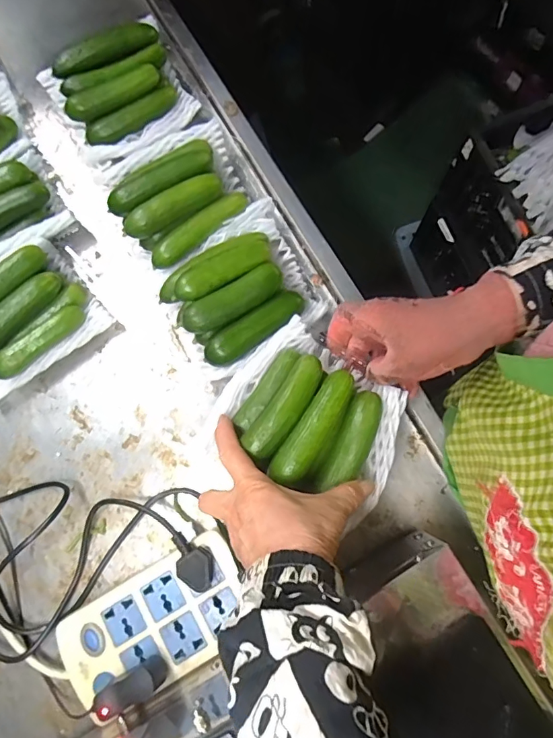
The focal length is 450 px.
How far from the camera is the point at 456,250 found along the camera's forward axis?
100.6cm

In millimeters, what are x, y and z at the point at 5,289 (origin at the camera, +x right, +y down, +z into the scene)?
(-271, -80, 453)

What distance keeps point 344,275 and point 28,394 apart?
0.369 metres

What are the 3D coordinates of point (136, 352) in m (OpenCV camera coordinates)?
(-0.155, -0.018, 0.504)

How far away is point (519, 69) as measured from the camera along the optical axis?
135.4 centimetres

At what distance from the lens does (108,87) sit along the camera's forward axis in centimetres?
50.9

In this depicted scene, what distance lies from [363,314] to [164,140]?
1.058 feet

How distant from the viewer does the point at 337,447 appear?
38.0cm

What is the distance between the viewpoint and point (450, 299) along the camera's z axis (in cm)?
34.8

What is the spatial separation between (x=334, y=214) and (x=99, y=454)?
4.481 ft

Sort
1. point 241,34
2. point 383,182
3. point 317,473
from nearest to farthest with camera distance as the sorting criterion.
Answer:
point 317,473 < point 241,34 < point 383,182

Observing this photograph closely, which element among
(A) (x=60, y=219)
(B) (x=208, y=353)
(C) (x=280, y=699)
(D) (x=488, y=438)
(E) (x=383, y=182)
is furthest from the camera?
(E) (x=383, y=182)

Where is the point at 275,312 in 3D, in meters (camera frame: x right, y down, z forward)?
(-0.001, -0.055, 0.447)

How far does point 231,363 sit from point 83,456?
7.50 inches

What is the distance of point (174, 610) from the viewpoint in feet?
1.370

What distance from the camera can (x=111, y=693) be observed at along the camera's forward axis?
1.232 ft

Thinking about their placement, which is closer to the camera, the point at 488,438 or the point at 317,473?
the point at 488,438

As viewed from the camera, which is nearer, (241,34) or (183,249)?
(183,249)

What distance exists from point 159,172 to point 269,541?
376mm

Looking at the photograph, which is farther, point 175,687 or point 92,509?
point 92,509

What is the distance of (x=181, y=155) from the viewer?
0.474m

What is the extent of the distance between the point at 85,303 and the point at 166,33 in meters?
0.371

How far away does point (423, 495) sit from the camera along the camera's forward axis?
1.478 feet
